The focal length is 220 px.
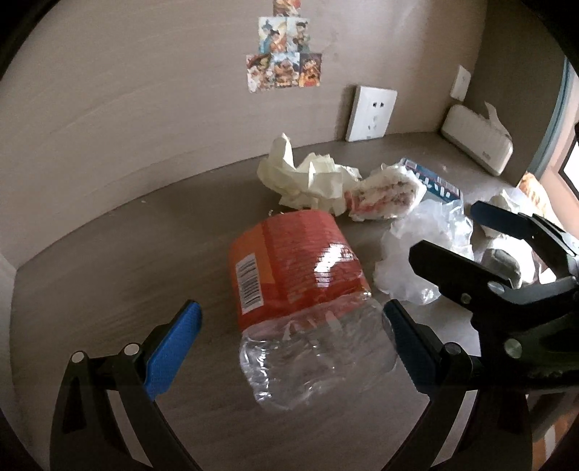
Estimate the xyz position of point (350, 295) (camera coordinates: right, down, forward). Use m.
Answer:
(0.029, 0.025, 0.101)

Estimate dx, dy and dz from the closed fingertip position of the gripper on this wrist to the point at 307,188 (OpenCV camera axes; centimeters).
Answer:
(1.2, -7.2, 2.1)

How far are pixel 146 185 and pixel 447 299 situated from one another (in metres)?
0.30

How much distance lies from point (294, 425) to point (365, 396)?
0.147ft

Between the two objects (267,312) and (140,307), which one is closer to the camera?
(267,312)

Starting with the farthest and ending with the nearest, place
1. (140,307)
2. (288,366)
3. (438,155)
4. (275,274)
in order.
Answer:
(438,155) → (140,307) → (275,274) → (288,366)

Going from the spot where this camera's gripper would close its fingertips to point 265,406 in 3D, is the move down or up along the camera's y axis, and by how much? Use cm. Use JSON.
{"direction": "down", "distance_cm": 5.7}

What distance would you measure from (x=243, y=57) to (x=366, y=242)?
19.8cm

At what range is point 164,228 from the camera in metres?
0.17

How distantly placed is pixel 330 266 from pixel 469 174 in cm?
37.0

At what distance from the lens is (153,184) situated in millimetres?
196

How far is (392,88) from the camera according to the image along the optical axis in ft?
0.81

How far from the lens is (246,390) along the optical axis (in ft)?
0.34

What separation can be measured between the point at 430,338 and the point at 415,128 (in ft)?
1.38

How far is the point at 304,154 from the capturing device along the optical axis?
251mm

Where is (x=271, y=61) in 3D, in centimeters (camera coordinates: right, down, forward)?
(-1.8, -17.1, 16.0)

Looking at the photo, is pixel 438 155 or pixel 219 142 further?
pixel 438 155

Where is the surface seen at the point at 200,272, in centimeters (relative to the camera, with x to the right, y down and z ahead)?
(-6.5, 2.2, 15.0)

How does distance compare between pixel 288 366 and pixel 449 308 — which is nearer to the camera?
pixel 288 366

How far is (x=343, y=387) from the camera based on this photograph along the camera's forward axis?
0.355 ft

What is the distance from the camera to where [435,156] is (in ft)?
0.99

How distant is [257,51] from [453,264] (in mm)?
219

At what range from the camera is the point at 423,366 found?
0.06 m

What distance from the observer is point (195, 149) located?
196 millimetres

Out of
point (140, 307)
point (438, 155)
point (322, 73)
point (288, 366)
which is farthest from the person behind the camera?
point (438, 155)

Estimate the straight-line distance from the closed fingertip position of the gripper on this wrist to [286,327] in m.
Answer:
0.04

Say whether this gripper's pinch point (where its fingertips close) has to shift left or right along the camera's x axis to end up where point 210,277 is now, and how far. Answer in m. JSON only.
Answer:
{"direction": "left", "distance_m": 0.056}
